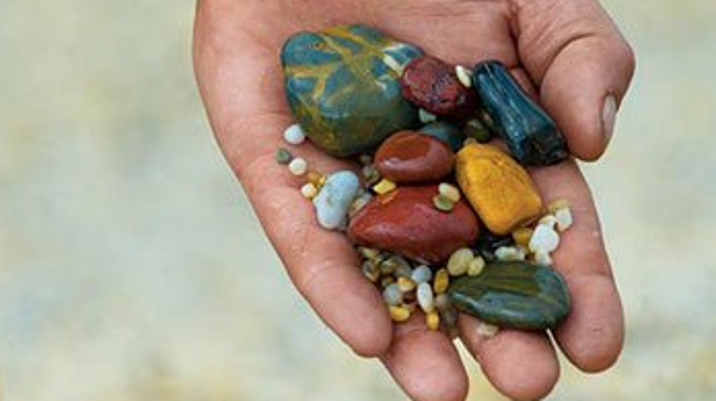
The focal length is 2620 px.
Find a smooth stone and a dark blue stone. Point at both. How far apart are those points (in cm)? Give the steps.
Smooth stone: pixel (348, 87), depth ≈ 59.4 cm
Dark blue stone: pixel (519, 118), depth ≈ 58.5 cm
Offset across the image ≈ 3.9 cm
Depth offset = 59.4 - 58.5 = 0.9 cm
Distance = sqrt(offset across the image^2 + depth offset^2) = sqrt(3.9^2 + 0.9^2) = 4.0 cm
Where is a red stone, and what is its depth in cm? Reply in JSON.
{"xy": [414, 225], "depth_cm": 58.3}
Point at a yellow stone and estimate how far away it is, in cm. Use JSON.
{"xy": [496, 188], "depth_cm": 58.6}
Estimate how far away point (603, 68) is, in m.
0.581
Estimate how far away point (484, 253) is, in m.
0.599
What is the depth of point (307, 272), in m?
0.567
